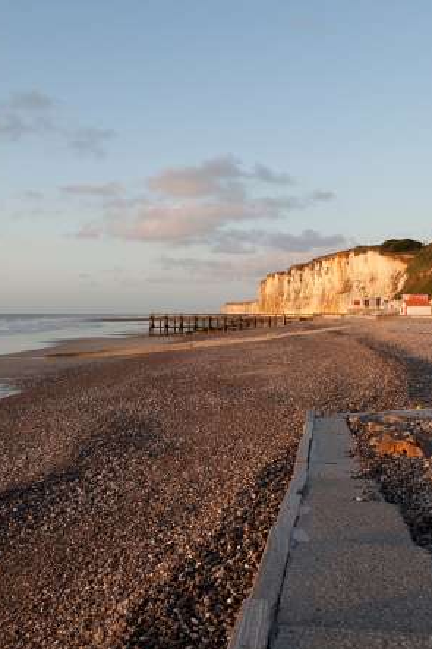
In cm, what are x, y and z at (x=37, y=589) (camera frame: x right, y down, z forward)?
(-153, 227, 517)

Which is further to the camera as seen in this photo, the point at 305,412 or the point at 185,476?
the point at 305,412

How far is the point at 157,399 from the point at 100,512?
8.09 meters

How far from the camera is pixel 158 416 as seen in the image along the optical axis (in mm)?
12482

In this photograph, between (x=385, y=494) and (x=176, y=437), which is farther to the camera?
(x=176, y=437)

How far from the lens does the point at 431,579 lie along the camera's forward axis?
3.89 m

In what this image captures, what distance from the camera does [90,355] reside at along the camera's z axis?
37021 millimetres

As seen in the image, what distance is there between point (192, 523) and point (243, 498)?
65 cm

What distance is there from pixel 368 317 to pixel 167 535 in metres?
64.8

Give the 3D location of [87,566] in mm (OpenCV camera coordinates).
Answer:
(-1160, 2181, 5431)

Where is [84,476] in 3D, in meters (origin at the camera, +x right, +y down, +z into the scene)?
(-1.85, 2.14, 8.44)

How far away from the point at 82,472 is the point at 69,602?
3947mm

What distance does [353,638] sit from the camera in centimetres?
316

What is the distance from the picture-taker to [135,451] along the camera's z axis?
9594mm

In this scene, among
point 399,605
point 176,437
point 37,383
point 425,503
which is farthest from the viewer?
point 37,383

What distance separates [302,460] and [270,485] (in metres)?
0.65

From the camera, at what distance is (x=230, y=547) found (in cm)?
502

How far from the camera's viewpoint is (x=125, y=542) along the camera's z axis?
582cm

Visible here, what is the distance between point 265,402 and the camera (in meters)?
13.0

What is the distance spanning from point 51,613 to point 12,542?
1.89 m

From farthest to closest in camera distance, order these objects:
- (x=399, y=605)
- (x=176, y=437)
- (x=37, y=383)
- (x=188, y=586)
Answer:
(x=37, y=383) > (x=176, y=437) > (x=188, y=586) > (x=399, y=605)

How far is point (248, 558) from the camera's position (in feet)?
15.5

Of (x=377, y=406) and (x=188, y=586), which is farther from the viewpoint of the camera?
(x=377, y=406)
